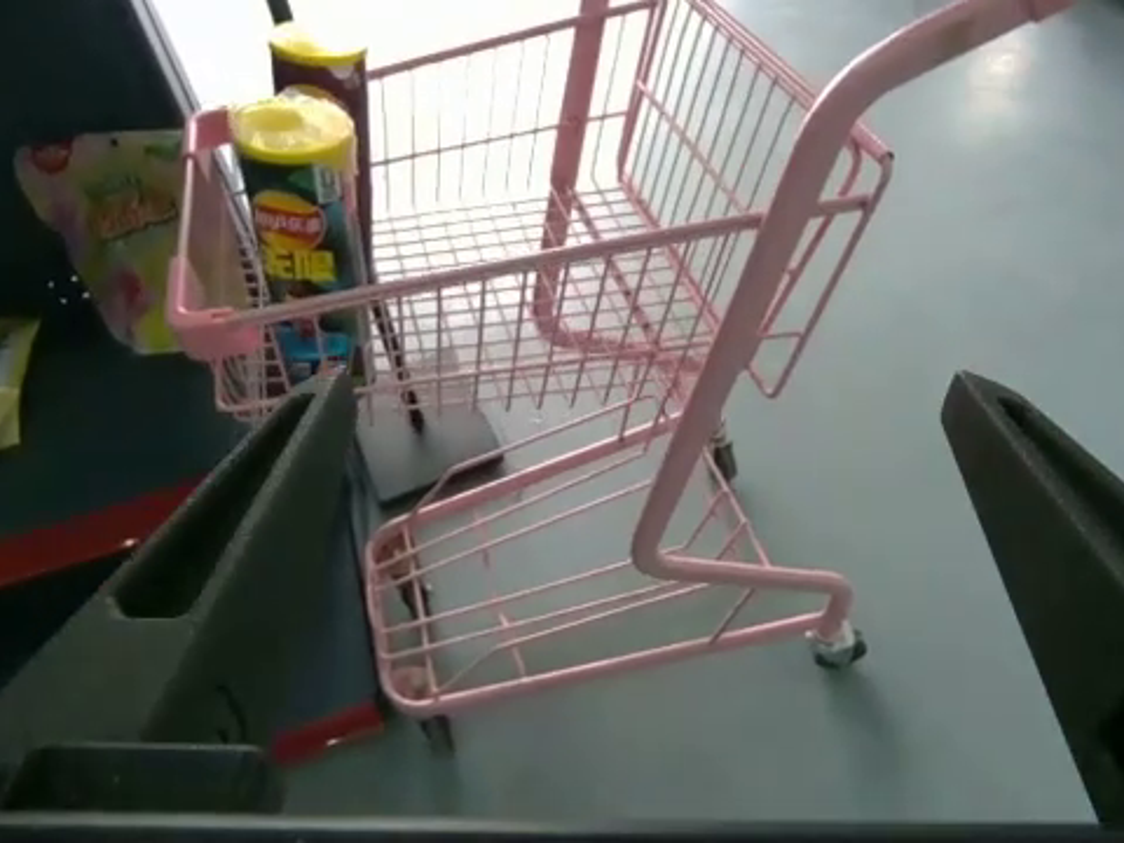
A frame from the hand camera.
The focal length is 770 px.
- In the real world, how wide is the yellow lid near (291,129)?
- 67 mm
